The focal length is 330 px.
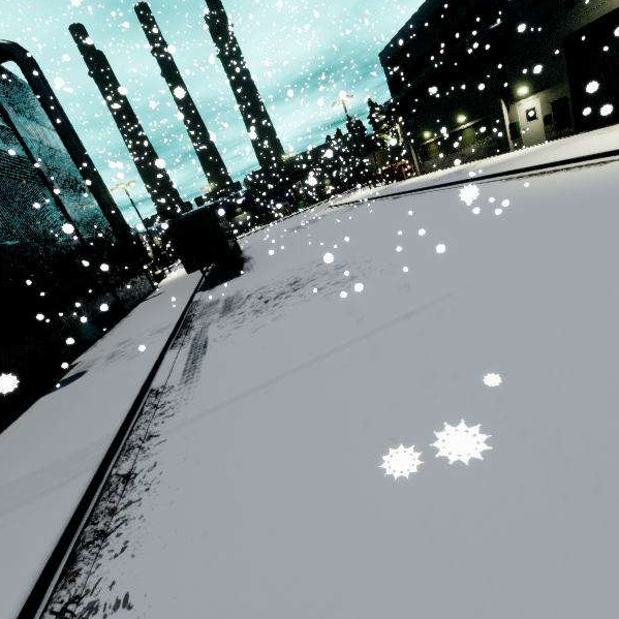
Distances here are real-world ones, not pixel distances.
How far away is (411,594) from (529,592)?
2.36ft

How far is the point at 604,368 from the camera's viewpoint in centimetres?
335

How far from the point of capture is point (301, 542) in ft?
9.58

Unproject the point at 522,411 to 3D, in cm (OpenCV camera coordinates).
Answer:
(208, 100, 325)

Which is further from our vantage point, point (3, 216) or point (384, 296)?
point (3, 216)

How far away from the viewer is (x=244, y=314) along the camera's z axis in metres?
10.6

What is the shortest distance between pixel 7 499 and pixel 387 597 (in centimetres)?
584

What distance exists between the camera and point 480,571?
2255 mm

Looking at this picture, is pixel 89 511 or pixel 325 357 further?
pixel 325 357

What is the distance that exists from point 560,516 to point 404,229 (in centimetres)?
1169

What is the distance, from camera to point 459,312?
5.48 metres

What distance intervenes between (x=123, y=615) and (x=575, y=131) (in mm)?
24410

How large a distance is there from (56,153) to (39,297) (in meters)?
13.2

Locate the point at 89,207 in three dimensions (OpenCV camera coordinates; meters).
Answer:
(-14.74, -6.87, 22.00)

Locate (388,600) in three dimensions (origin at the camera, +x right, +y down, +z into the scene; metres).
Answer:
(0.54, 1.99, 2.30)

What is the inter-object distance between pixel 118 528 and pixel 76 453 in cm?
232

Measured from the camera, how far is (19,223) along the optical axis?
13816mm

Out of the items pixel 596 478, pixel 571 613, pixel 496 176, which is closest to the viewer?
pixel 571 613

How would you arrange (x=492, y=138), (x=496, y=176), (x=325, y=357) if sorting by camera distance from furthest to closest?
1. (x=492, y=138)
2. (x=496, y=176)
3. (x=325, y=357)

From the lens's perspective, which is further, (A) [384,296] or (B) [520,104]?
(B) [520,104]

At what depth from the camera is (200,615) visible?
8.83ft

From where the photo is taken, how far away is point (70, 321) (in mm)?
14316

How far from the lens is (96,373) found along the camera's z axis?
9.89 m
